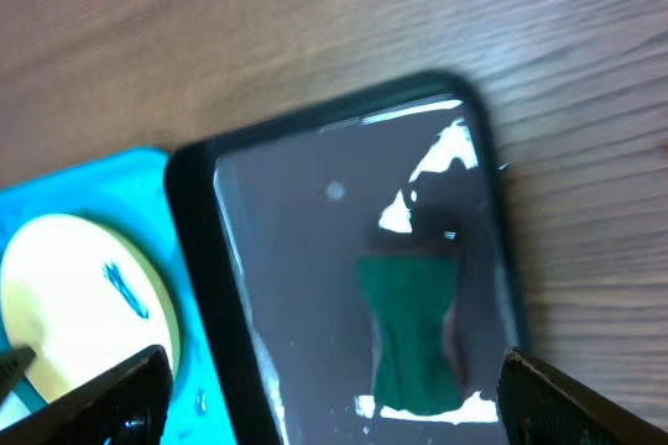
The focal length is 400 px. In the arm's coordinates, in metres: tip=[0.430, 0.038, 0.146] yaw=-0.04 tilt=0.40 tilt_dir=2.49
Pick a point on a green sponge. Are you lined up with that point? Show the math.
Green sponge: at (408, 282)
Spot straight below the gripper: (418, 232)
Error right in the picture ≈ -0.001 m
Error up in the picture ≈ -0.023 m
Picture right, in the arm's axes = (cos(yaw), sin(yaw)) = (cos(-0.04), sin(-0.04)) = (0.999, -0.040)
Picture up, in the arm's axes = (-sin(yaw), cos(yaw)) = (0.040, 0.999)
Move = error right * picture right + error up * picture up = -0.001 * (0.999, -0.040) + (-0.023) * (0.040, 0.999) = (-0.002, -0.023) m
Target = tip + move = (0.430, 0.038) + (-0.002, -0.023) = (0.428, 0.015) m
Distance to move = sqrt((-0.002)^2 + (-0.023)^2) = 0.023 m
Lined up (within 0.02 m)? 0.023 >= 0.02, so no
